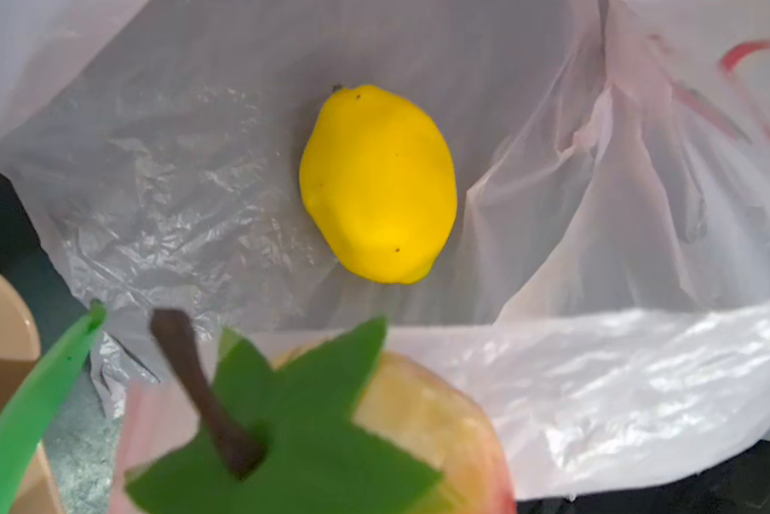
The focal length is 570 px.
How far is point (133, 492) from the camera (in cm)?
7.8
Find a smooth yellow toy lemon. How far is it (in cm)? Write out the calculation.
Pixel: (377, 164)
Opposite edges: (303, 154), (455, 218)
Size in pixels = sqrt((455 - 303)^2 + (218 - 154)^2) = 165 px
Physical size: about 7.3 cm
Depth = focal length * physical size / size in pixels = 570 * 7.3 / 165 = 25.2 cm
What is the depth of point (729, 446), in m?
0.147
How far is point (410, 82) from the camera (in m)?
0.298
